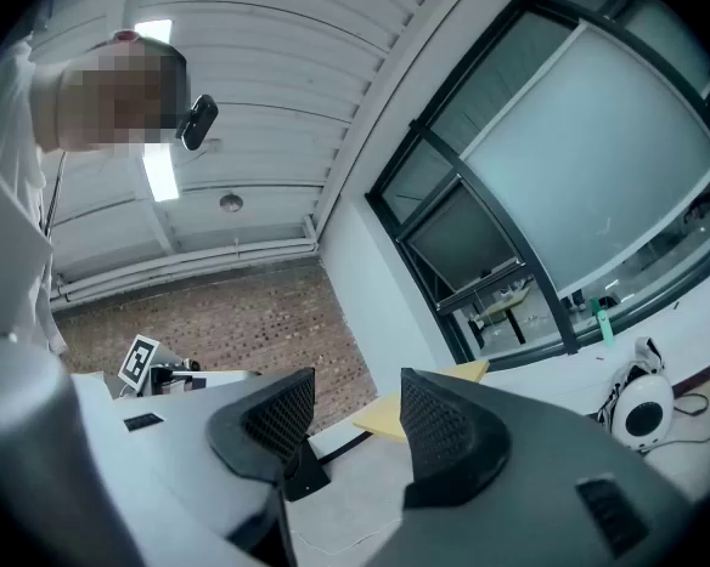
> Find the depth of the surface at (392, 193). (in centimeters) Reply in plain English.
Relative to the camera, the surface at (392, 193) sits at a depth of 200.9 centimeters.
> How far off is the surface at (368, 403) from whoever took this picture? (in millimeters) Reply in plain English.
The surface at (368, 403) has a depth from the camera of 2130 millimeters.
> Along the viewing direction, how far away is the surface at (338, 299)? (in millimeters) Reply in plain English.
Along the camera's viewing axis, the surface at (338, 299) is 2627 millimeters out.
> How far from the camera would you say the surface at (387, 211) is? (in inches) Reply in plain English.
The camera is separated from the surface at (387, 211) by 82.7 inches.
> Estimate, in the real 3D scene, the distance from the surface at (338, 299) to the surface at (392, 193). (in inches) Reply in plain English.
The surface at (392, 193) lies at a distance from the surface at (338, 299) of about 62.2 inches.
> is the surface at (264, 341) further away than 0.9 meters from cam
Yes.
